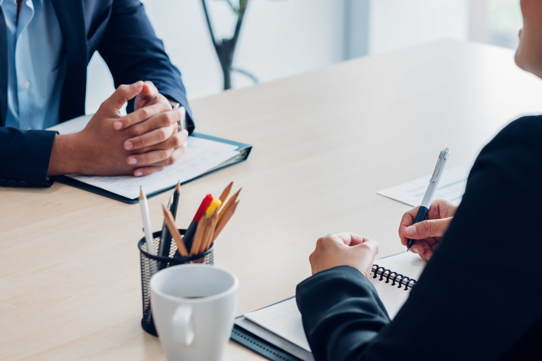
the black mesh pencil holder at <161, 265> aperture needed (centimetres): 8.0
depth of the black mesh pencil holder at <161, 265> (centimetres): 94.9
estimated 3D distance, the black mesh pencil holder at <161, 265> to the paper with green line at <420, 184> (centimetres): 53.9
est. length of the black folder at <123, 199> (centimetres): 31.7
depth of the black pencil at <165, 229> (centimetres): 96.4
